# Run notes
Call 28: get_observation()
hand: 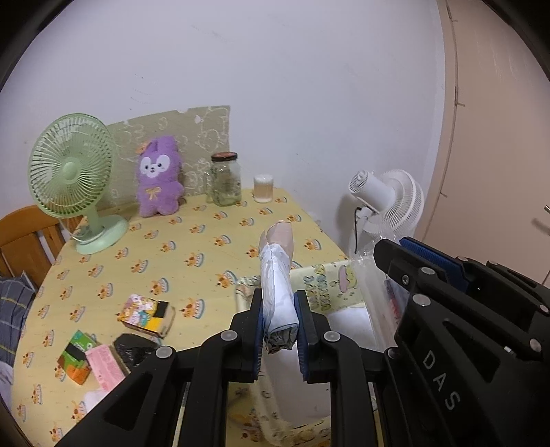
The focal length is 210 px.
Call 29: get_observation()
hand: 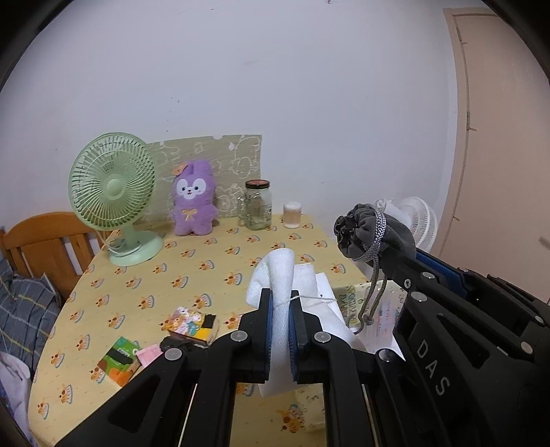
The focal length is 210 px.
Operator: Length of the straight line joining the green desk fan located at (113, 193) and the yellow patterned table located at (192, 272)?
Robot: 0.248 m.
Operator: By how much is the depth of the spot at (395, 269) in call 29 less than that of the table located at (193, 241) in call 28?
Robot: 0.320 m.
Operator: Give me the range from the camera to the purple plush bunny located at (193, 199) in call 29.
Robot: 0.560 m.
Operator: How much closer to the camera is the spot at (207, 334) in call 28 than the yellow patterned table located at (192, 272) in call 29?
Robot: 0.193 m.
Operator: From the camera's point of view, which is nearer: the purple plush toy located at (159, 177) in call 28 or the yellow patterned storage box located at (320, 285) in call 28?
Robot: The yellow patterned storage box.
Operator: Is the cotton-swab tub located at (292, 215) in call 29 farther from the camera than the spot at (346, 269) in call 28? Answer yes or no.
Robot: Yes.
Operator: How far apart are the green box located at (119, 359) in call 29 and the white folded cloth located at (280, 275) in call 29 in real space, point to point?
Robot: 0.289 m.
